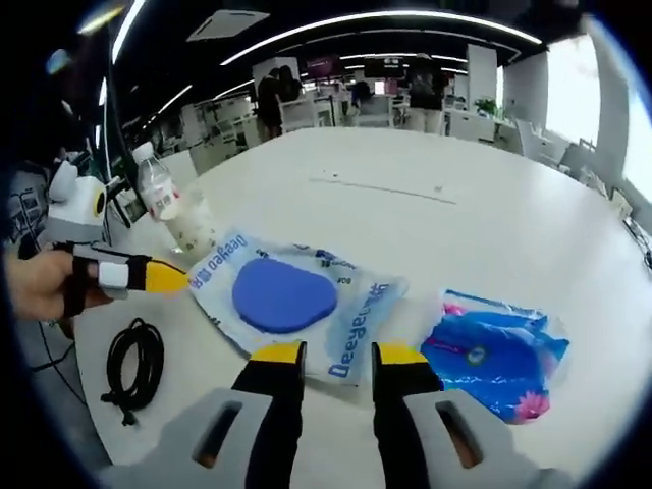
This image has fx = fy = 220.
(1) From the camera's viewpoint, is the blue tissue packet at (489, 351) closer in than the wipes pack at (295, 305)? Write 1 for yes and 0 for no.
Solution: 1
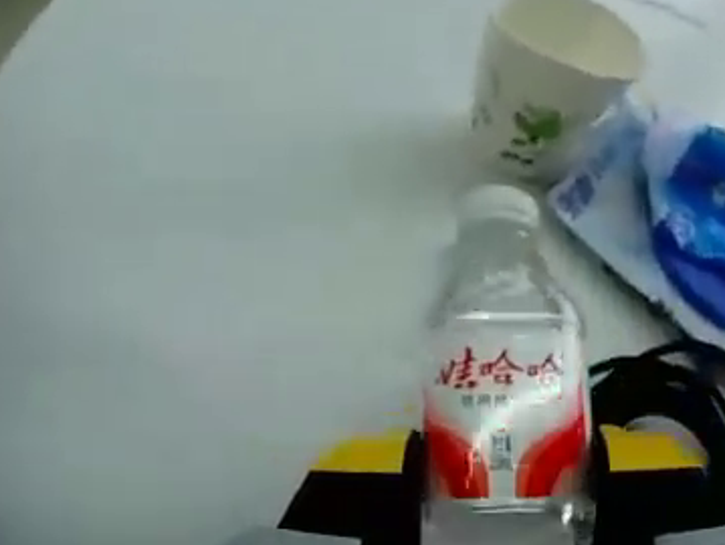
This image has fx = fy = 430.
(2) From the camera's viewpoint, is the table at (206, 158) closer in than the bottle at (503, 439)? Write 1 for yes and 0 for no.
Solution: 0
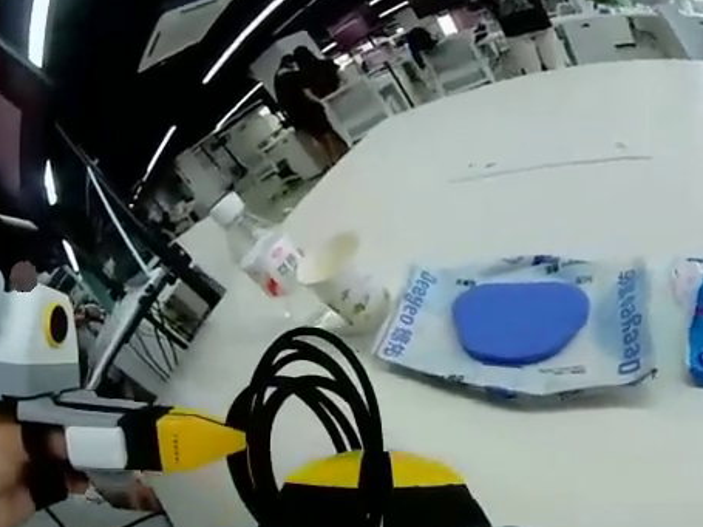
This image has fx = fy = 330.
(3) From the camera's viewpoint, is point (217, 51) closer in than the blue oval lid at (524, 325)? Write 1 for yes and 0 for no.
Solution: 0
